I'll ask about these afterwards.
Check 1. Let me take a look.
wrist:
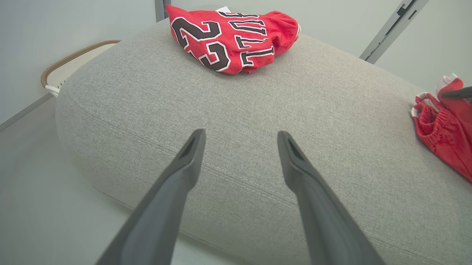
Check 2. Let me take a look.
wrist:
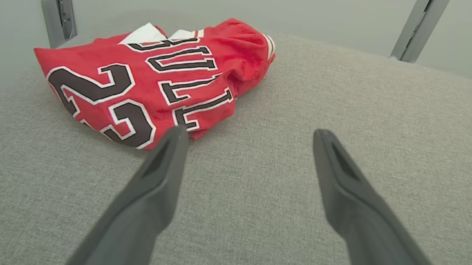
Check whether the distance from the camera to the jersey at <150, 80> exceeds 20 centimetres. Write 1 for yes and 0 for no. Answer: 1
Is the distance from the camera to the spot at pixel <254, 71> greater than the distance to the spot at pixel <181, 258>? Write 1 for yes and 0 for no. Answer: 1
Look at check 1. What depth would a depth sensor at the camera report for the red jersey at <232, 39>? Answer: Maybe 25.9 centimetres.
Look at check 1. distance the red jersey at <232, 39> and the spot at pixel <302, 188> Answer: 24.3 centimetres or so.
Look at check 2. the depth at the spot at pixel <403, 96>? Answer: Close to 39.8 centimetres.
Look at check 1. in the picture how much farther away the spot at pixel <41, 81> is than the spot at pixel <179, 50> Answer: The spot at pixel <41, 81> is farther by 13.8 centimetres.
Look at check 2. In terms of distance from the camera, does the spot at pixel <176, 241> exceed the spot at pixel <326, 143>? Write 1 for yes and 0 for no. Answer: 1
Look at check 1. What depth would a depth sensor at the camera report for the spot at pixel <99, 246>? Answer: The camera is 36.0 centimetres from the spot at pixel <99, 246>.
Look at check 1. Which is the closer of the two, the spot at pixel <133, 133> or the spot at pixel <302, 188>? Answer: The spot at pixel <302, 188> is in front.
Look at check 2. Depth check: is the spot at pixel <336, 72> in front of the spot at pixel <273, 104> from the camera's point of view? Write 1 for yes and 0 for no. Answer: 0
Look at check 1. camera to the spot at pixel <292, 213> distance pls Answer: Somewhere near 21.0 centimetres.
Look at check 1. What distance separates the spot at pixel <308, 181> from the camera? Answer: It's about 7.2 centimetres away.
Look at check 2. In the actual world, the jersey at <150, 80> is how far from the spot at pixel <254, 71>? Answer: Roughly 10.3 centimetres in a straight line.
